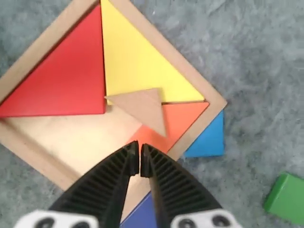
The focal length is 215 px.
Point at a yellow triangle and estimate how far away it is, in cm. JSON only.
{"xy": [138, 62], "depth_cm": 14.3}
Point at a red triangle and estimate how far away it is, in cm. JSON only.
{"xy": [66, 80], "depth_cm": 13.7}
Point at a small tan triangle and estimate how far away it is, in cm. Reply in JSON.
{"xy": [143, 107], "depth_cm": 14.6}
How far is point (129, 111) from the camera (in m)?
0.145
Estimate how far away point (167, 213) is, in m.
0.080
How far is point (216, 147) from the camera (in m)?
0.159
